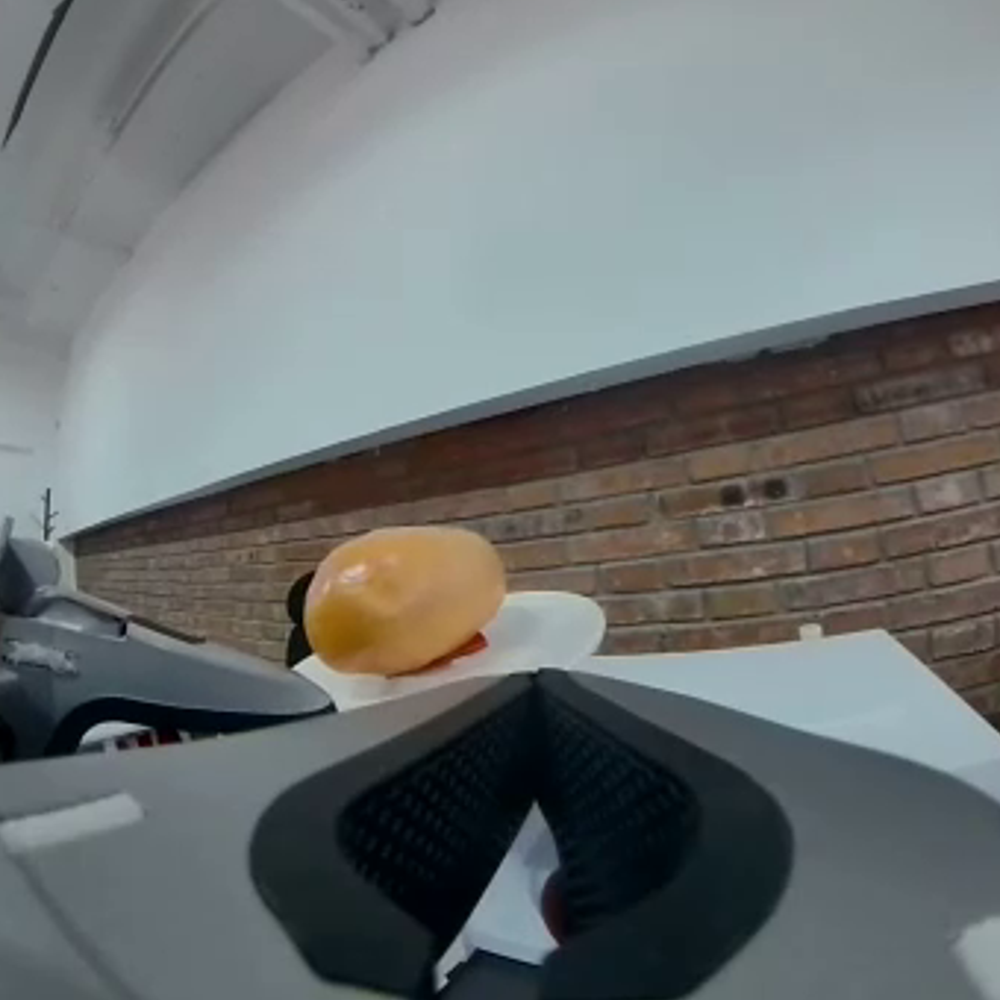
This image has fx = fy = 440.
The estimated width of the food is 2.4 inches.
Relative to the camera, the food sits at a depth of 6.7 inches.
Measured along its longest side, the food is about 3.3 inches.
